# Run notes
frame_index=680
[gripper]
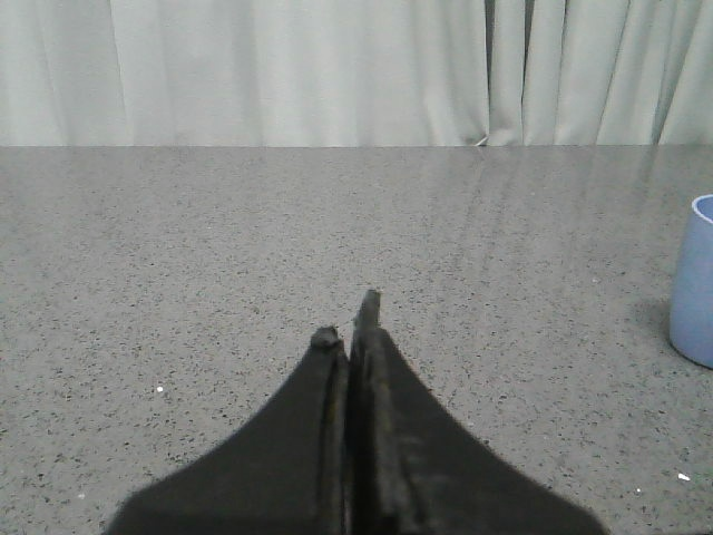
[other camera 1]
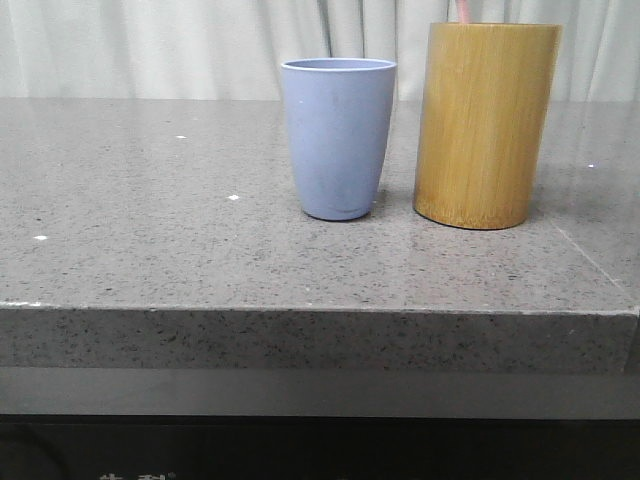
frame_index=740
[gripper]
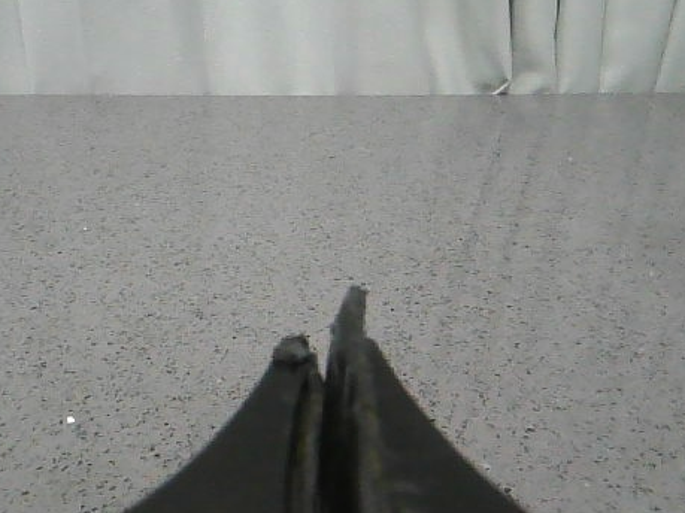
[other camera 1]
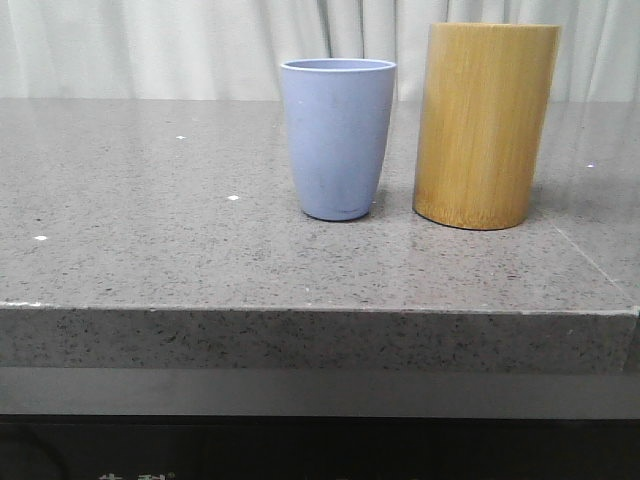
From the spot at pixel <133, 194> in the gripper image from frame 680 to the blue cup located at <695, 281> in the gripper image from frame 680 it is 56cm.
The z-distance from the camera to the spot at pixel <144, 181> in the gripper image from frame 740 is 59cm.
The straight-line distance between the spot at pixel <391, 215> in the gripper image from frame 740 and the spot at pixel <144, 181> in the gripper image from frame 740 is 21cm.
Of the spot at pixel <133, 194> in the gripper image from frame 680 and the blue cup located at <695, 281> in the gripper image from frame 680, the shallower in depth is the blue cup located at <695, 281> in the gripper image from frame 680.
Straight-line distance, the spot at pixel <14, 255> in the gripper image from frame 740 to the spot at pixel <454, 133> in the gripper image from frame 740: 42cm.
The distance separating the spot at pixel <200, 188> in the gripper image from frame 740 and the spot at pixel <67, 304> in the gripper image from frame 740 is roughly 18cm.
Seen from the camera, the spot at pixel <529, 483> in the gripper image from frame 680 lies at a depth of 7cm.
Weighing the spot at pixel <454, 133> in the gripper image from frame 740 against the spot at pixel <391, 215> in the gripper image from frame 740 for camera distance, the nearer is the spot at pixel <391, 215> in the gripper image from frame 740.
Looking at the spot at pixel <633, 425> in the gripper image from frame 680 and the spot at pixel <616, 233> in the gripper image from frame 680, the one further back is the spot at pixel <616, 233> in the gripper image from frame 680.
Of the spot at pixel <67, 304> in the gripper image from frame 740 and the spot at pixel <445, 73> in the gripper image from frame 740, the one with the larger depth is the spot at pixel <445, 73> in the gripper image from frame 740.
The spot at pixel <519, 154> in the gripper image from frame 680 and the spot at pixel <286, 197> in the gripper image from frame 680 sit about 37cm from each other.
